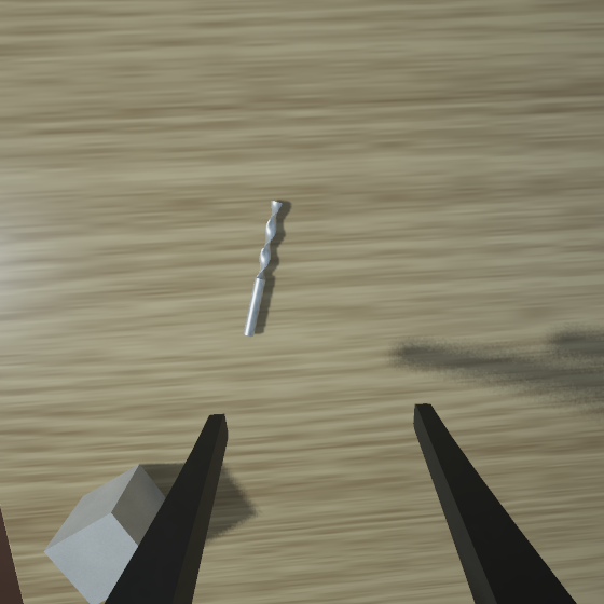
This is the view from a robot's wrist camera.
Identify the one closer to the camera: the spot at x=315, y=463 or the block at x=105, y=533. Answer: the block at x=105, y=533
Say whether the spot at x=489, y=263 is located less than 20 inches from the camera that shot this. Yes or no? Answer: yes
how far between the spot at x=589, y=576 and the block at x=105, y=533 Answer: around 12.4 inches
Can you tell if the spot at x=76, y=348 is more than 20 inches away from the camera? Yes or no? Answer: no
Depth of the spot at x=321, y=423 from the viewer? Answer: around 9.3 inches
Can you tell me which is farther away, the spot at x=589, y=576 or the spot at x=304, y=227? Answer: the spot at x=589, y=576
